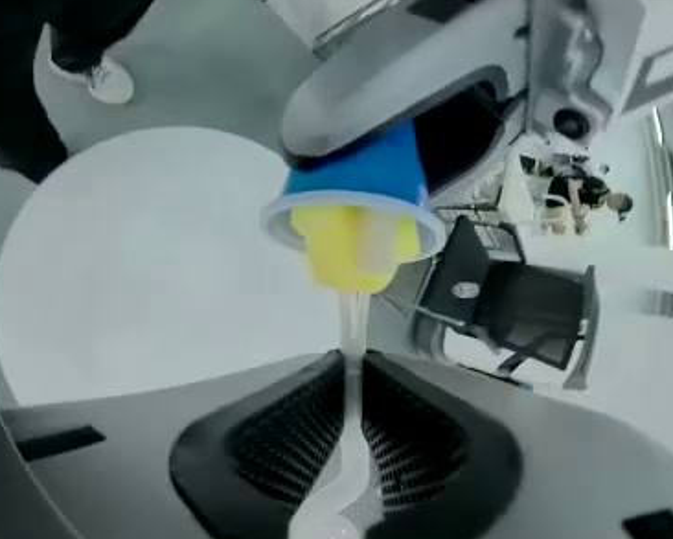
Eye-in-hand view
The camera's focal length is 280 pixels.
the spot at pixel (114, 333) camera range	10.7 inches
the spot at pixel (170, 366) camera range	12.2 inches
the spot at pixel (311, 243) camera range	4.0 inches
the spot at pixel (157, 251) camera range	11.7 inches
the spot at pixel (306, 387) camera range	3.7 inches
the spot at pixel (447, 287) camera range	48.8 inches
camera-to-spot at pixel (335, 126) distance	3.1 inches
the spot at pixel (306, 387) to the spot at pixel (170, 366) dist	11.7 inches
